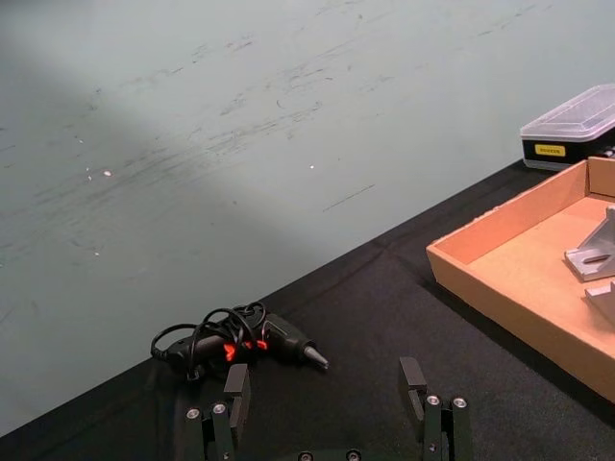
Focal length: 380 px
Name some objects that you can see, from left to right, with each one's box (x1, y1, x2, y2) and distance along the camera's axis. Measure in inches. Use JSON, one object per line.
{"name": "cardboard box", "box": [427, 158, 615, 402], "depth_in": 13.4}
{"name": "clear lid plastic case", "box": [521, 84, 615, 142], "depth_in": 17.4}
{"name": "metal bracket", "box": [565, 206, 615, 281], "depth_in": 11.9}

